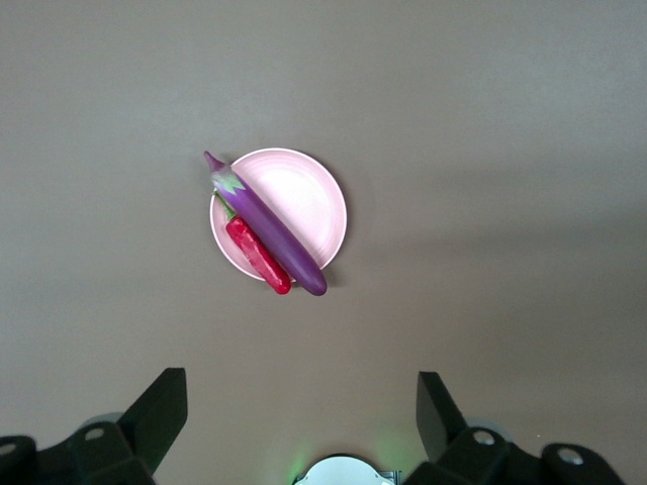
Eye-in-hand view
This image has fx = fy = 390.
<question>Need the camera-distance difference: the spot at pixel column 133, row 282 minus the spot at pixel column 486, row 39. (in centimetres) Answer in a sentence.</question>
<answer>The spot at pixel column 133, row 282 sits deeper in the scene than the spot at pixel column 486, row 39, by 12.1 cm.</answer>
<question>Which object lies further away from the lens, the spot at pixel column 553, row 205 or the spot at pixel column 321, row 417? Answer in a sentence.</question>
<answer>Of the spot at pixel column 553, row 205 and the spot at pixel column 321, row 417, the one sitting further away is the spot at pixel column 321, row 417.</answer>
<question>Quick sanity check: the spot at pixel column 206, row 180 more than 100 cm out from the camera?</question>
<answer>no</answer>
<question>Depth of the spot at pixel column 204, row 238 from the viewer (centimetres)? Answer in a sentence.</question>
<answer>In camera coordinates, the spot at pixel column 204, row 238 has a depth of 60.8 cm.</answer>
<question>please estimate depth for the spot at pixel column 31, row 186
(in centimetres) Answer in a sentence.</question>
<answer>The spot at pixel column 31, row 186 lies at roughly 60.0 cm from the camera.</answer>
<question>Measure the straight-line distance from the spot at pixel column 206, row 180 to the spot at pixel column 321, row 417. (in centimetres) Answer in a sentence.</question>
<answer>The spot at pixel column 206, row 180 and the spot at pixel column 321, row 417 sit about 44.3 cm from each other.</answer>
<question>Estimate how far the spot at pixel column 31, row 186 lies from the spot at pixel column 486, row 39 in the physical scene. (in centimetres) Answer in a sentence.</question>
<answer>distance from the spot at pixel column 486, row 39 to the spot at pixel column 31, row 186 is roughly 69.6 cm</answer>
